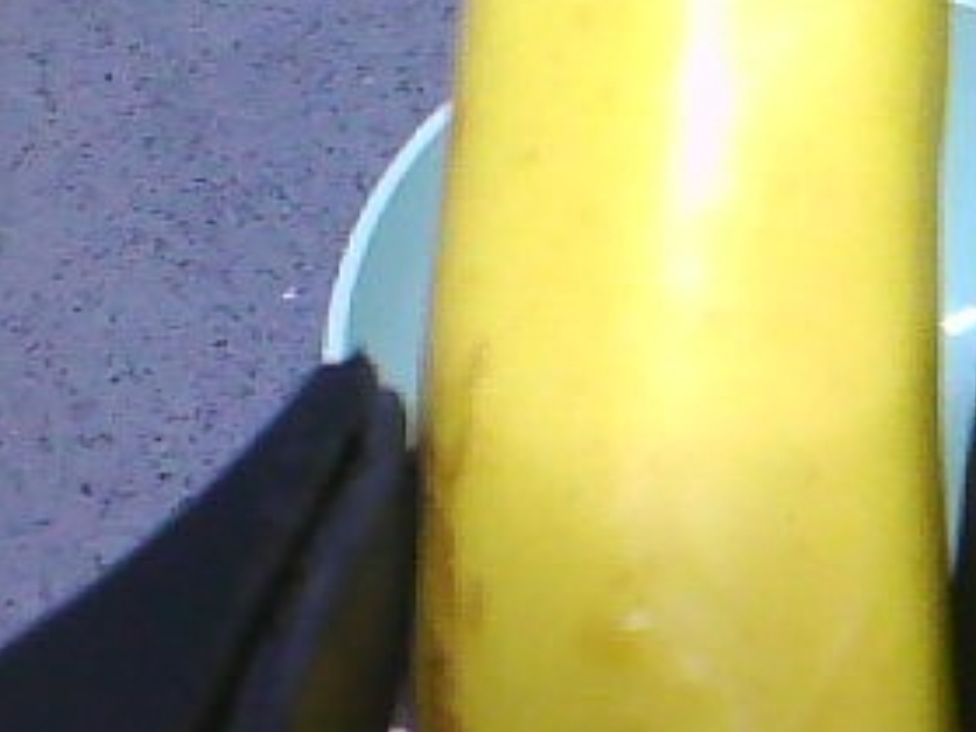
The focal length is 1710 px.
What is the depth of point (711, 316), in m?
0.104
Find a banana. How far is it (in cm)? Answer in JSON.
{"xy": [687, 698], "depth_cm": 10.1}
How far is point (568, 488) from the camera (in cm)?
10.4
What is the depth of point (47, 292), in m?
0.419
